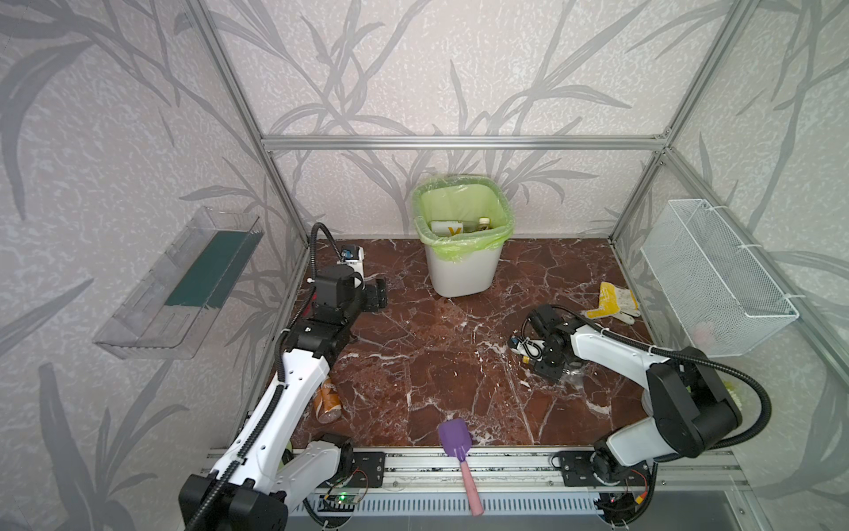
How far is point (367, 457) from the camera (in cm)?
76.3
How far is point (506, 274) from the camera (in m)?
1.13
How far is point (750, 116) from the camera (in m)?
0.73
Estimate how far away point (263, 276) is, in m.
1.02
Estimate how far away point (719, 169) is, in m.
0.82
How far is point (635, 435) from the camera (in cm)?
57.0
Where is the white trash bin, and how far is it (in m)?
(447, 278), 0.977 m
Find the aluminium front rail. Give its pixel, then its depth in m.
(409, 471), 0.765 m
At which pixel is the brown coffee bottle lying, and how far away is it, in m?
(329, 401), 0.807 m
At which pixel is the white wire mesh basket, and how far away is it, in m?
(734, 315), 0.625 m
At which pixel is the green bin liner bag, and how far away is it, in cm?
(468, 199), 100.8 cm
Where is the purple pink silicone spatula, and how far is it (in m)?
(455, 437), 0.787 m
